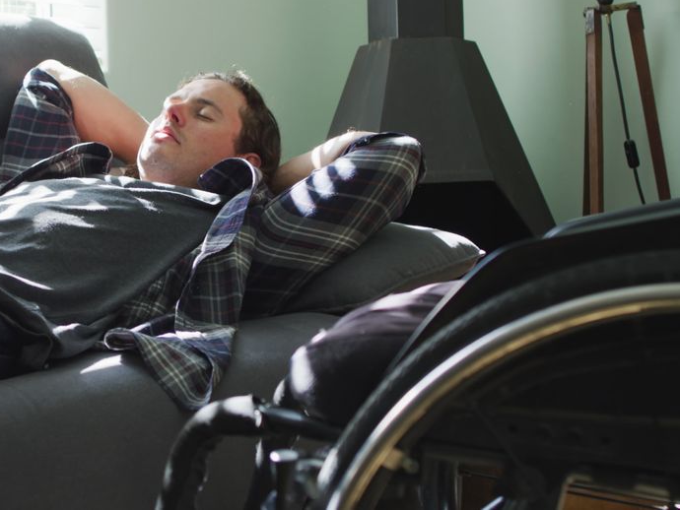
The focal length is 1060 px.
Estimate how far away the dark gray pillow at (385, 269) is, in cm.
161.5
